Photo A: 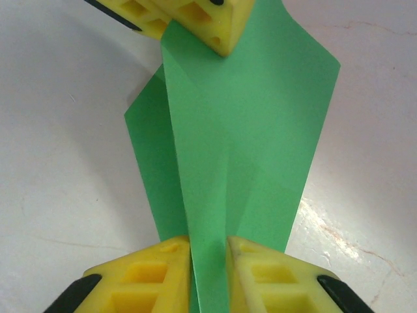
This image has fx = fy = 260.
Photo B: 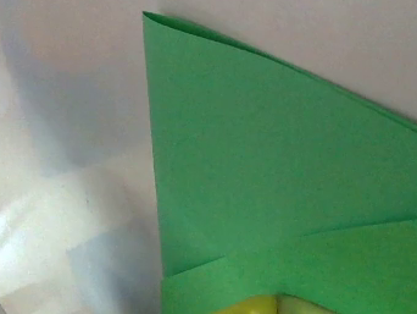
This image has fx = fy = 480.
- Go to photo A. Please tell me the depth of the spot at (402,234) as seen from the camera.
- 0.131 m
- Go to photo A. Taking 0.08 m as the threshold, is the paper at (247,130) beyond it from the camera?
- yes
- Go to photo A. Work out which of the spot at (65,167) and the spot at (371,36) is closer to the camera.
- the spot at (65,167)
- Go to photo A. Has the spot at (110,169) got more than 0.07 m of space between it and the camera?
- yes
